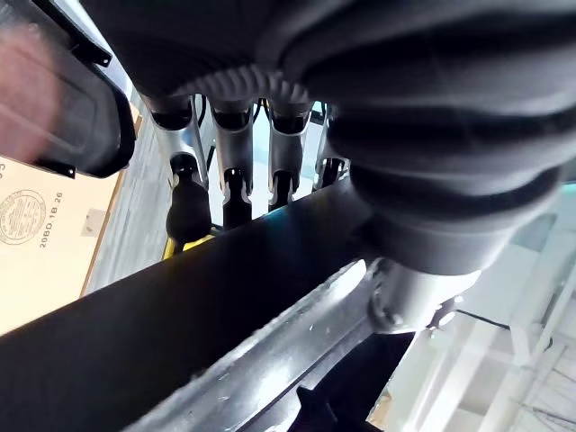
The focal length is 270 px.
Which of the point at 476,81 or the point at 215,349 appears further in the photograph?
the point at 215,349

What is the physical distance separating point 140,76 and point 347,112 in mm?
64

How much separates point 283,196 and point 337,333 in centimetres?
8.3

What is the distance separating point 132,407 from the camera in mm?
58

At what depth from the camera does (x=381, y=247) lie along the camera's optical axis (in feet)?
0.321

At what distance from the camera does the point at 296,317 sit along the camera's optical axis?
0.275 ft

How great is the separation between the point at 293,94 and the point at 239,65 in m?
0.016

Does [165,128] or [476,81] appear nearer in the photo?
[476,81]

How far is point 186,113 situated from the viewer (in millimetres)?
120

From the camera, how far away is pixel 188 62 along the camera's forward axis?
0.072 meters

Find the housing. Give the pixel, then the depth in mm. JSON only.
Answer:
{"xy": [179, 334], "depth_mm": 74}

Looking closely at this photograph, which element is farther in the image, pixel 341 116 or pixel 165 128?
pixel 165 128

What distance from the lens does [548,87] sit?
0.165 feet

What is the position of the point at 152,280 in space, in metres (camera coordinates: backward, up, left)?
(-0.084, -0.017, 0.044)

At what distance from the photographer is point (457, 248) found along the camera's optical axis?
0.269ft

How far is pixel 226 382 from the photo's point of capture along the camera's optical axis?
0.237ft

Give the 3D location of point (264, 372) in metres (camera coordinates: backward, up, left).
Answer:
(-0.082, -0.044, 0.009)

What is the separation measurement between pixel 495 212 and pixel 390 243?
0.099ft
